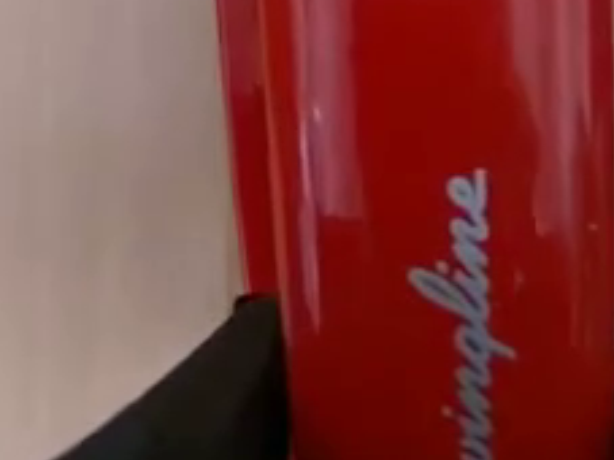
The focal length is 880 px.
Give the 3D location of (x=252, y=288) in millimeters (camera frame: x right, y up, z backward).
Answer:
(-8, -8, -130)

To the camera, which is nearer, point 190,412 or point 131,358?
point 190,412

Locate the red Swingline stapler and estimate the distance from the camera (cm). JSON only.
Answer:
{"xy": [420, 185], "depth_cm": 7.4}

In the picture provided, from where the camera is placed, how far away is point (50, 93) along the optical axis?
12.6 cm

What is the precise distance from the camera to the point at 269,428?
0.084 m

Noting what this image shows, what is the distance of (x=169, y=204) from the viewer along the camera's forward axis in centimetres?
13.1

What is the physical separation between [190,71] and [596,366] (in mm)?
74

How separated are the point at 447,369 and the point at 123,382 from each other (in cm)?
7.3

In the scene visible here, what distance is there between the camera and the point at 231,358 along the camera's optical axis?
0.285 feet

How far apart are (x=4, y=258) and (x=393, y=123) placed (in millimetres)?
78

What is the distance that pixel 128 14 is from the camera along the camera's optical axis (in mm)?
125

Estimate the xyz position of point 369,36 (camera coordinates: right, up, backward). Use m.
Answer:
(0.005, 0.016, -0.073)

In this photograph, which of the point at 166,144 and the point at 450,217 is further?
the point at 166,144

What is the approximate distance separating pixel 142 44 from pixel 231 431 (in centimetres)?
7.0

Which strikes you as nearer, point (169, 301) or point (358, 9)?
point (358, 9)

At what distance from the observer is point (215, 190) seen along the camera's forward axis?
0.131 metres

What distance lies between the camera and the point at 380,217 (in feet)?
0.248

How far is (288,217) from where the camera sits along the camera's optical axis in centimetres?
8.0
